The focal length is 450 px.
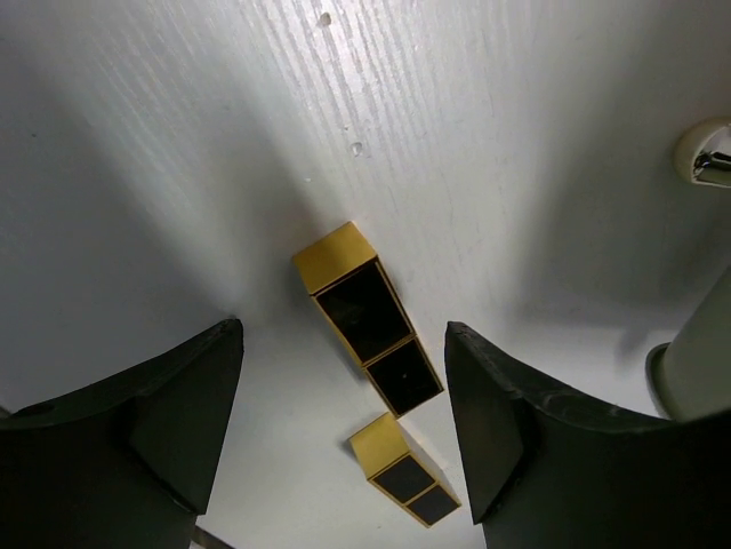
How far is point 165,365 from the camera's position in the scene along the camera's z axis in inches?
3.97

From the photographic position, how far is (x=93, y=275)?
0.124 meters

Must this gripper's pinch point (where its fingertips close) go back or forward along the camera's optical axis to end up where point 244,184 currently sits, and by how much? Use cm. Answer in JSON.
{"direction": "back", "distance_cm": 2.4}

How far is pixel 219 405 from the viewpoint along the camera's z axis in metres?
0.128

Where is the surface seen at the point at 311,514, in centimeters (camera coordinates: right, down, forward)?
(-2.3, 12.0, 22.7)

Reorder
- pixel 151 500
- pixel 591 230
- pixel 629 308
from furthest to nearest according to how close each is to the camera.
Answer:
1. pixel 629 308
2. pixel 591 230
3. pixel 151 500

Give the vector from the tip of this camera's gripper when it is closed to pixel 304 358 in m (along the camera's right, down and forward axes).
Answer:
(-0.014, 0.013, 0.019)

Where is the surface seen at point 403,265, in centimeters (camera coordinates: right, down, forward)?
(1.7, -0.5, 16.2)

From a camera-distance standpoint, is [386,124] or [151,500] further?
[386,124]

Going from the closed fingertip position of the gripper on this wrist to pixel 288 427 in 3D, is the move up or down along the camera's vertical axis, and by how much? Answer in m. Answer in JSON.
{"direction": "down", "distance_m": 0.045}

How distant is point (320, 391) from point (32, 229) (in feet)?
0.368

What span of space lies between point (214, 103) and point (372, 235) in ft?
0.207

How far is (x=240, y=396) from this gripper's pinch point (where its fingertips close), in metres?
0.050

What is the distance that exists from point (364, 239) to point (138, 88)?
70 mm

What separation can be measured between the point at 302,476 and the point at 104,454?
15.0cm

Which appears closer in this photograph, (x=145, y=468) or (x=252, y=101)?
(x=145, y=468)

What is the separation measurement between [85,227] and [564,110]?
152 millimetres

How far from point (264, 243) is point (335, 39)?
0.060 meters

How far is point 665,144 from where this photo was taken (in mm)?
176

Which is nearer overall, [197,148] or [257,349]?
[197,148]

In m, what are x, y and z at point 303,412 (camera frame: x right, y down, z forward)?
(-0.022, 0.055, 0.184)

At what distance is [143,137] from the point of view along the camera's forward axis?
4.33 inches

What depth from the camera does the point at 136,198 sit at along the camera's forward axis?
0.117m

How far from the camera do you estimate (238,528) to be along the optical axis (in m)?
0.211

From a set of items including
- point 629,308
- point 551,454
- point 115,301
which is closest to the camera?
point 551,454

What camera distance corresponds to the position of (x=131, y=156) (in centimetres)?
11.1

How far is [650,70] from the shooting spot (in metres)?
0.154
